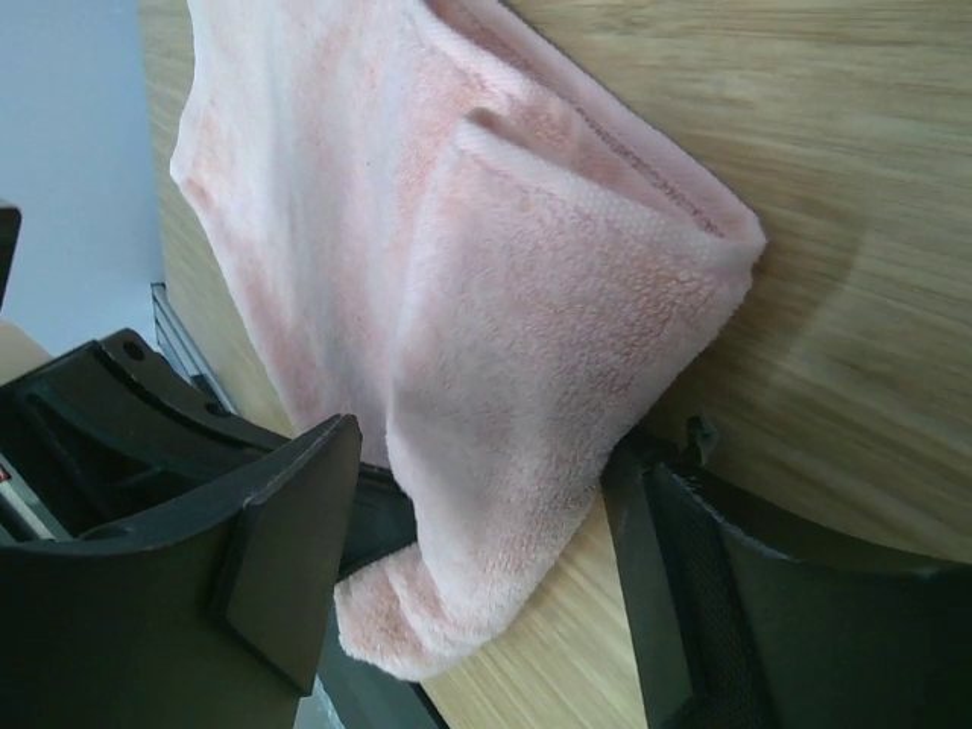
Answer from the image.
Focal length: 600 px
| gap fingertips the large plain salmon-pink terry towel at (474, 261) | 1.7 inches |
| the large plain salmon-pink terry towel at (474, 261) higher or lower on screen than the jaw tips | higher |
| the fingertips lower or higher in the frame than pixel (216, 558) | higher |
